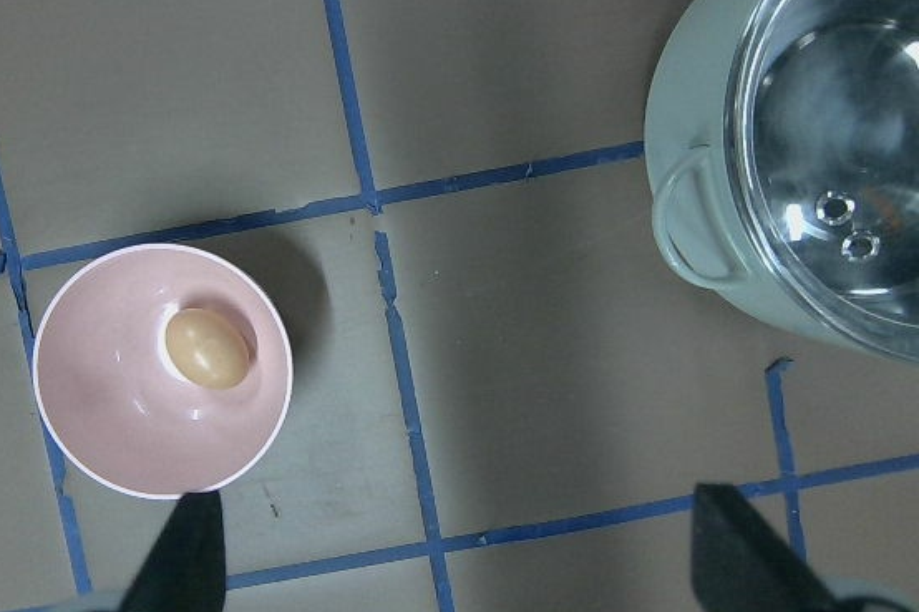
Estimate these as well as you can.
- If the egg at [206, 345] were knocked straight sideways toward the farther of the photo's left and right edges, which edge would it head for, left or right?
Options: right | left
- right
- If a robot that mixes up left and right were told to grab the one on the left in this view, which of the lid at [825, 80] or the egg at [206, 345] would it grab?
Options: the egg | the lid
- the lid
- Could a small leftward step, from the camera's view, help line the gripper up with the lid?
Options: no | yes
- no
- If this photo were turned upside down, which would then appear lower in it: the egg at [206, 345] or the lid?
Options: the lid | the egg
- the lid
